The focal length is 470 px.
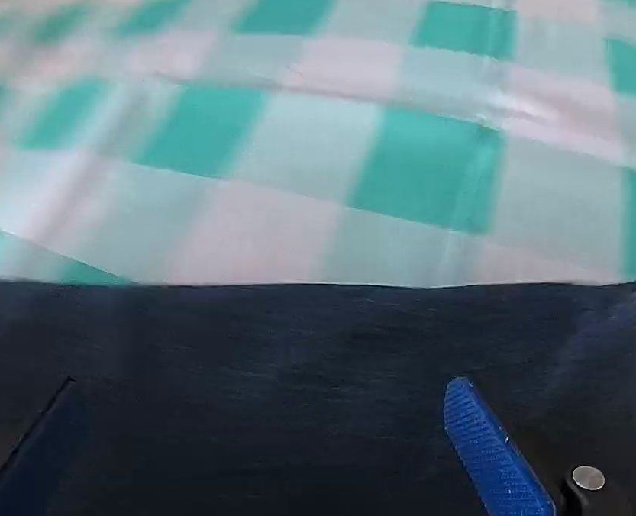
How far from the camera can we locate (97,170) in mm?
224

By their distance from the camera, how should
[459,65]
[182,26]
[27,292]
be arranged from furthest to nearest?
1. [182,26]
2. [459,65]
3. [27,292]

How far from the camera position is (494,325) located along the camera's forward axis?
5.37 inches

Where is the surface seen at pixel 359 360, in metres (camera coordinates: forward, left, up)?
(0.140, -0.013, -0.031)

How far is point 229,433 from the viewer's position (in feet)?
0.446

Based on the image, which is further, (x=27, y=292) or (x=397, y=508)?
(x=27, y=292)

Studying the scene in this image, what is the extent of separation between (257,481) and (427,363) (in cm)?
6.1

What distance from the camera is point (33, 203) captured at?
0.222 m

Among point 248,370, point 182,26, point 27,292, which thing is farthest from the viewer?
point 182,26

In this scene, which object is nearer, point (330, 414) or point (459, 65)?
point (330, 414)

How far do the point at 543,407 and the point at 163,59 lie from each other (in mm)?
278

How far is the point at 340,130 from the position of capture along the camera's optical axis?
0.686ft

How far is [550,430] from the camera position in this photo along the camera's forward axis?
11.7cm

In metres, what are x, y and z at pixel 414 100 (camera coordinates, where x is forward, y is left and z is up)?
(0.213, -0.047, 0.075)

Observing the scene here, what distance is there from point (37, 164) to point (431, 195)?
22.1cm

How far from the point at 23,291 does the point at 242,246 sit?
99mm

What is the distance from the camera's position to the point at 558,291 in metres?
0.140

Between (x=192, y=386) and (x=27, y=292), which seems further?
(x=27, y=292)

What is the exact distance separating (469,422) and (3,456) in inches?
3.77

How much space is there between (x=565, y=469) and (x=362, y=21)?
0.255 m

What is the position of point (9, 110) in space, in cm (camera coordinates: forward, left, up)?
(27.8, 22.5, 11.0)

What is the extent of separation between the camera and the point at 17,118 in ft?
0.886

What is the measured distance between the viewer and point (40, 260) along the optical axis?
0.200m
